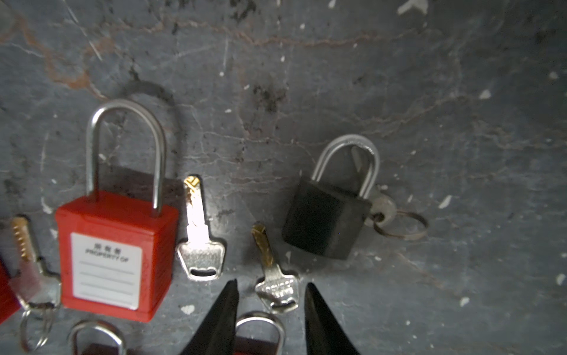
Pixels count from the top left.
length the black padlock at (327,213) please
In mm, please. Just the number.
50
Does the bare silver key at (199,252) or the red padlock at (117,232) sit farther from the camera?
bare silver key
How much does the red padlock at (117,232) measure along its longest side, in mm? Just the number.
86
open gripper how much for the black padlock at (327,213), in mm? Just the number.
32
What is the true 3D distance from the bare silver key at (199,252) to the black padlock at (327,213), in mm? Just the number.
66
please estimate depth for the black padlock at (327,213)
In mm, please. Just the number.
83
